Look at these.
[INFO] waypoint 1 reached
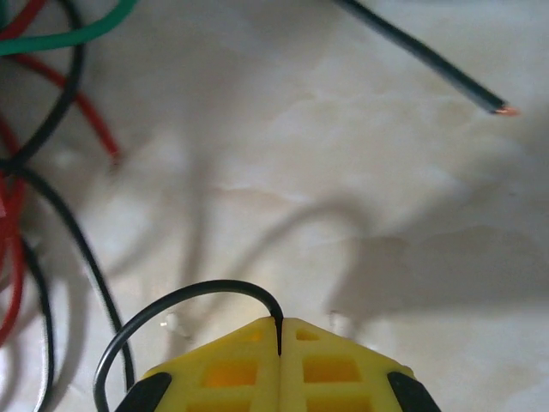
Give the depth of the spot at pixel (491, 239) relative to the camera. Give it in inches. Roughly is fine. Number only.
4
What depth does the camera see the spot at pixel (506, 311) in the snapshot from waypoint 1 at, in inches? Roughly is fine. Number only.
4
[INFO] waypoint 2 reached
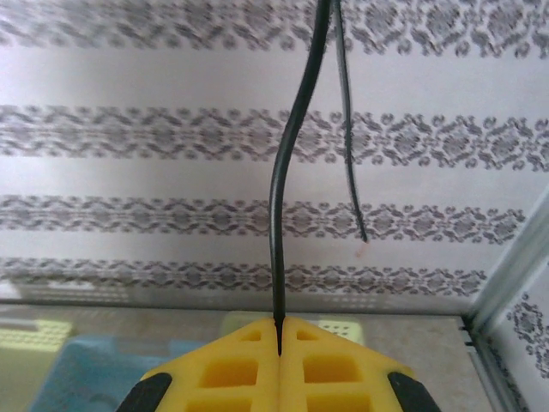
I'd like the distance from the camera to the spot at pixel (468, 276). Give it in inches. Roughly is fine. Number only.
22
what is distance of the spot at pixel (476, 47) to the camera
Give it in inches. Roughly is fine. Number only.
13
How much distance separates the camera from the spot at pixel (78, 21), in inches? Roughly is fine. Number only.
13
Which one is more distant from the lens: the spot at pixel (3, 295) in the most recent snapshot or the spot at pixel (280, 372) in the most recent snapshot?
spot at pixel (3, 295) in the most recent snapshot
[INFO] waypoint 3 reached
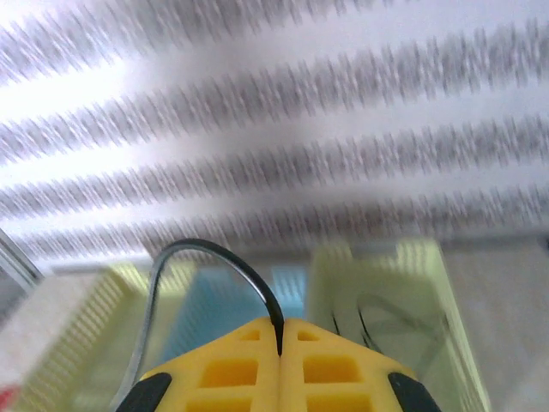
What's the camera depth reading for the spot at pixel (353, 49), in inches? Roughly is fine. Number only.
19
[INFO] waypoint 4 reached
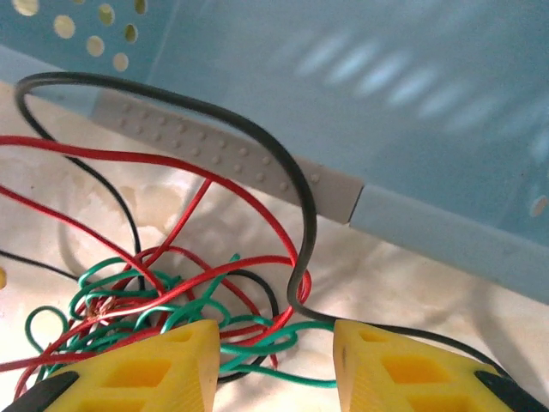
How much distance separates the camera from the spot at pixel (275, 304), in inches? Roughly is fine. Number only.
6
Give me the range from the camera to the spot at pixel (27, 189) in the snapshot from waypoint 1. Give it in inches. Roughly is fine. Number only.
4
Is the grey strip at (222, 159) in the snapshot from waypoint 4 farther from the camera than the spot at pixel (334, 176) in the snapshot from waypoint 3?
No
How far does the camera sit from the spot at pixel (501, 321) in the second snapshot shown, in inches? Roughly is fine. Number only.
23
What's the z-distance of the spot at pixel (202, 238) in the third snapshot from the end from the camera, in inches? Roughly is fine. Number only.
21
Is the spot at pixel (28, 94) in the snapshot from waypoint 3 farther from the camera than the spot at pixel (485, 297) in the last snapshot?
Yes
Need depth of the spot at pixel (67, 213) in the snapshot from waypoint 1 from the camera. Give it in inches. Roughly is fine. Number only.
4
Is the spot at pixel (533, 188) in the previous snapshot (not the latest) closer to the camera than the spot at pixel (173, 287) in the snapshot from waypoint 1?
No
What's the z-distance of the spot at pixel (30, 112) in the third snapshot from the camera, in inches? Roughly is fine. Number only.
23
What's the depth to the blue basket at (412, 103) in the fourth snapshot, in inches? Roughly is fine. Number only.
6
